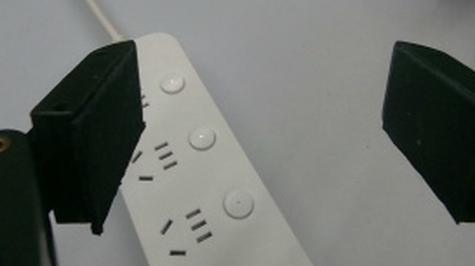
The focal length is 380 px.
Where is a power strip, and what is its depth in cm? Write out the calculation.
Location: (216, 237)
Opposite edges: (134, 224), (245, 156)
Size in the image = √((245 - 134)² + (224 - 156)²) = 130 px
Actual size ≈ 6.6 cm
Distance = focal length · actual size / size in the image = 380 · 6.6 / 130 = 19.3 cm
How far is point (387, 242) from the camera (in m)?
0.207
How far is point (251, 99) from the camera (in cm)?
26.3
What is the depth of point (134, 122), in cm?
10.0
